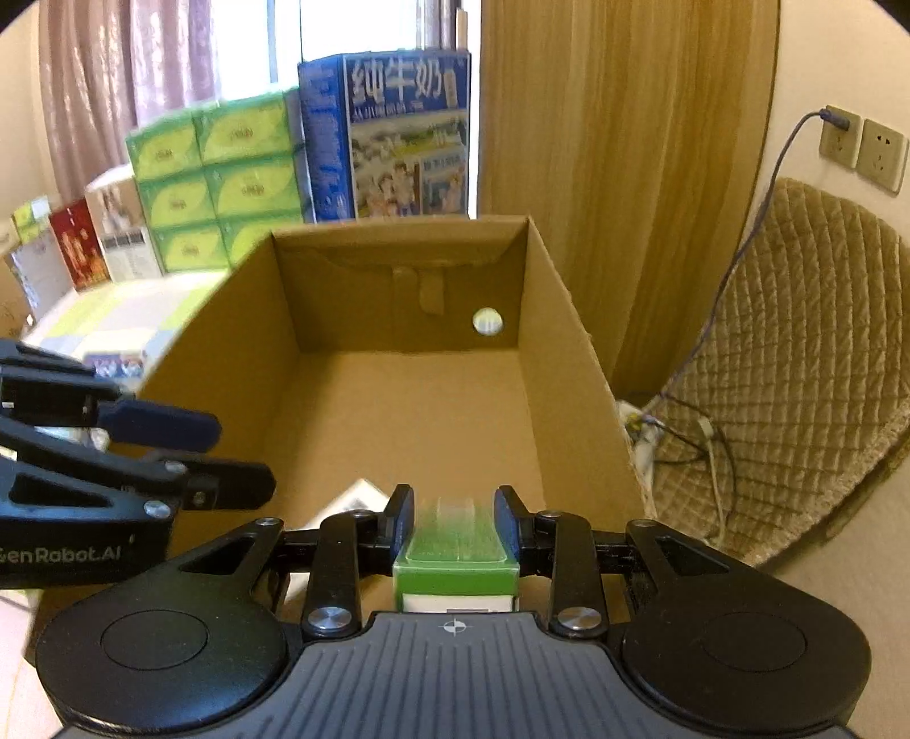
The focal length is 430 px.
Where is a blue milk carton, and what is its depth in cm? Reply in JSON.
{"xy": [398, 131], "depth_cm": 44.9}
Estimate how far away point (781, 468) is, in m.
0.452
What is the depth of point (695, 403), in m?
0.662
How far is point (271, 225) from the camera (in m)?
0.494
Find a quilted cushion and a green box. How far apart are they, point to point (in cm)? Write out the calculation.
Quilted cushion: at (807, 352), depth ≈ 41.9 cm
Green box: at (455, 546), depth ≈ 9.8 cm
Difference in the image plane ≈ 47.8 cm
Depth difference = 41.9 - 9.8 = 32.1 cm
Total distance = √(difference in the image plane² + depth difference²) = √(47.8² + 32.1²) = 57.6 cm
